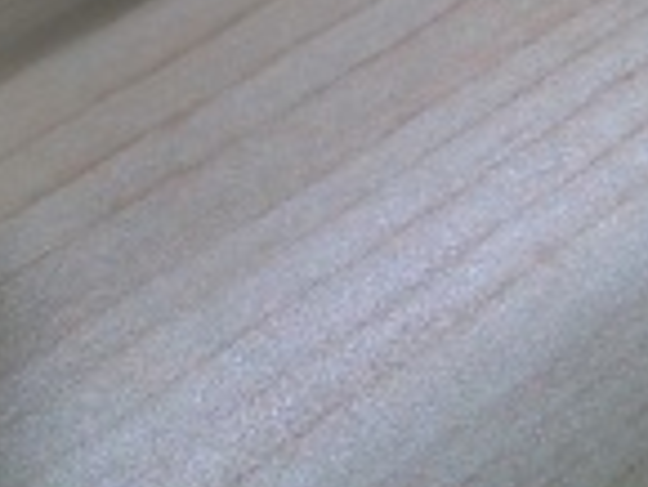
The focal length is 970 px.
Q: I want to know how far the surface at column 46, row 100 is from the camera.
A: roughly 11.2 cm
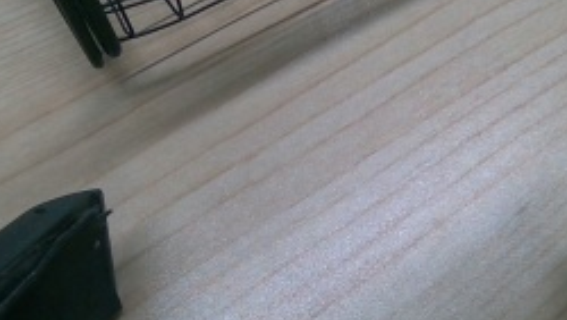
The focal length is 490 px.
Q: I want to know how far the surface at column 98, row 35 is from the camera.
A: roughly 10.9 cm
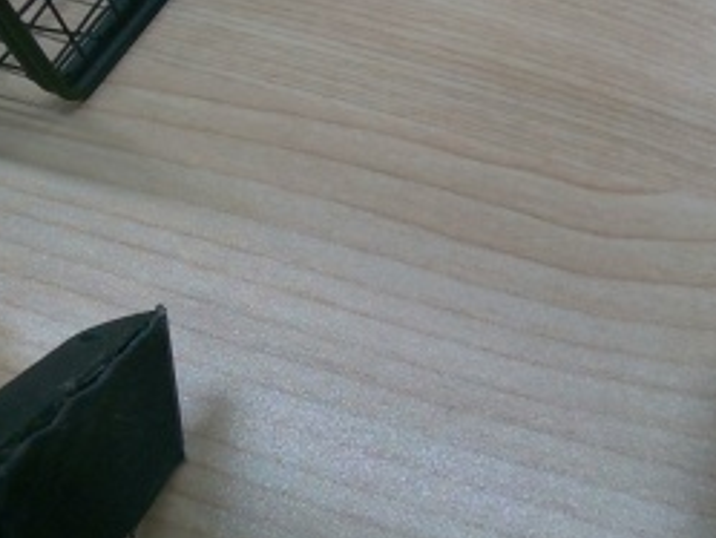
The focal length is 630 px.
Q: I want to know how far the surface at column 524, row 243 is from the camera.
A: roughly 10.9 cm
